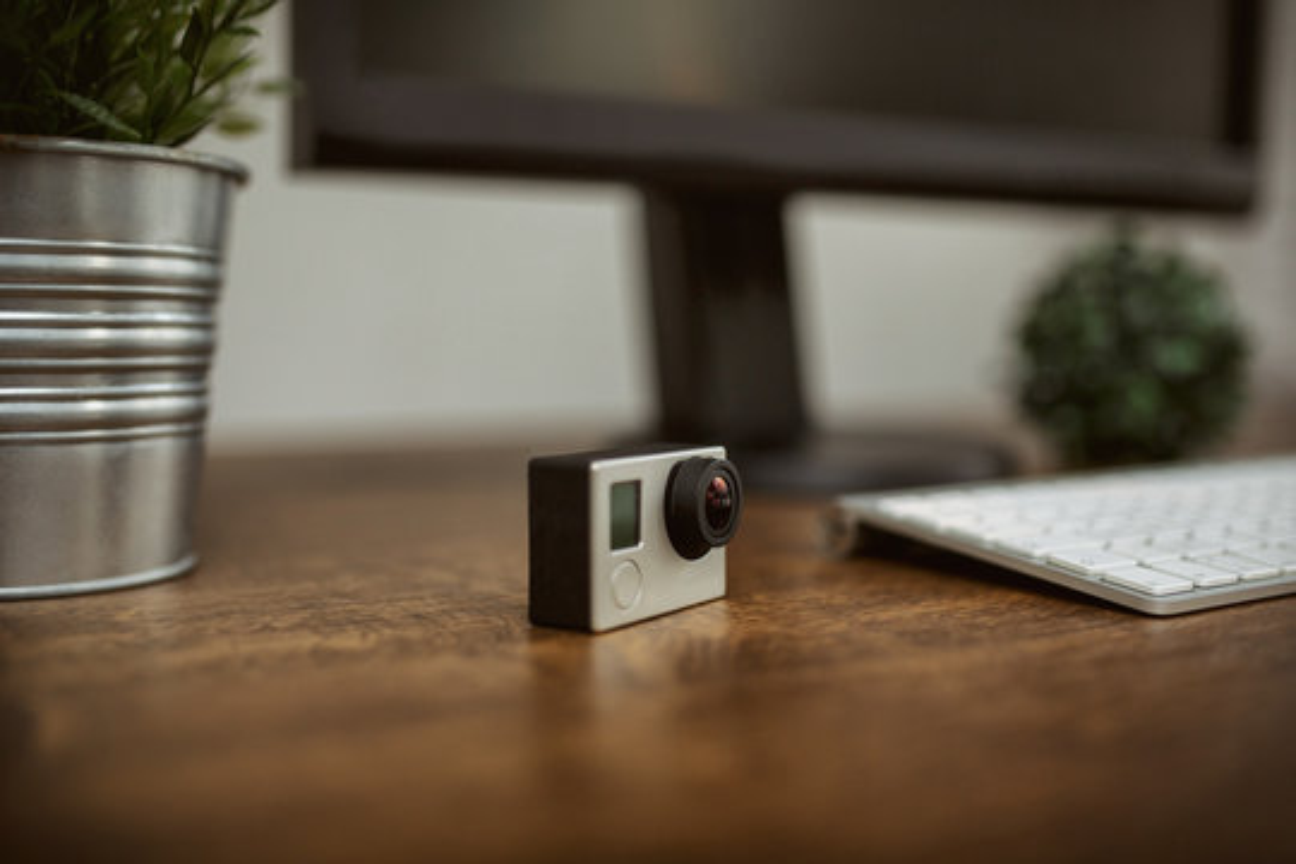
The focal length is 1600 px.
### What gripper opening do I need for the action camera in millimeters?
58mm.

### What's the grasp width for the camera lens ring in millimeters?
27mm.

### gripper aperture needed for the potted plant seen at [1131, 356] in millimeters?
100mm.

### The potted plant seen at [1131, 356] and the action camera: which is further from the camera?
The potted plant.

